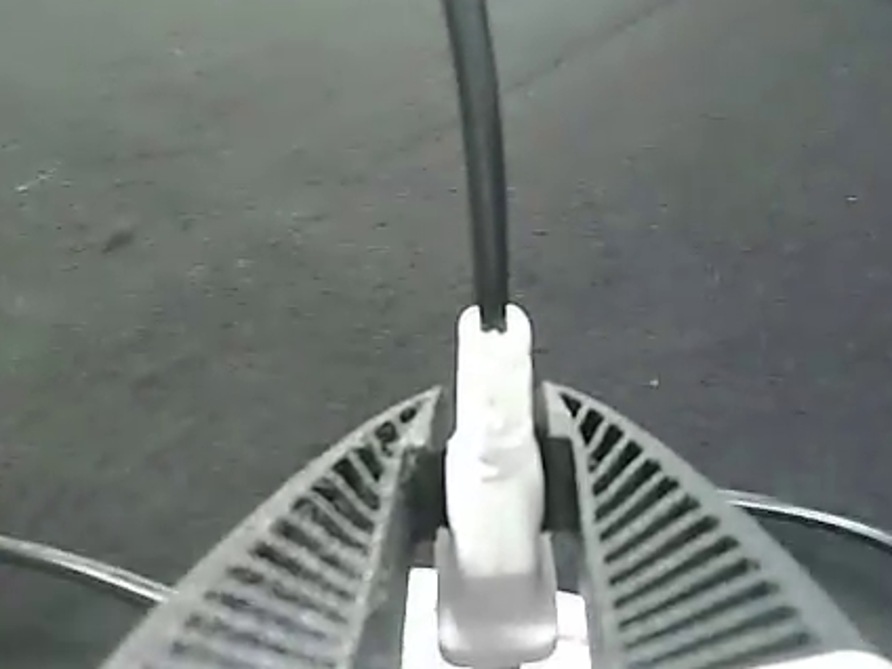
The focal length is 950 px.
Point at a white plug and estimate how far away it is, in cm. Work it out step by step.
Position in the image: (493, 461)
Opposite edges: (444, 490), (543, 487)
Apparent span = √((543 − 444)² + (490 − 487)²) = 99 px
Physical span ≈ 1.2 cm
Depth = focal length × physical span ÷ apparent span = 950 × 1.2 ÷ 99 = 11.5 cm
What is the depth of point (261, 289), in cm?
24.4
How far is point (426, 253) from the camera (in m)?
0.26
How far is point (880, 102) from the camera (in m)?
0.32
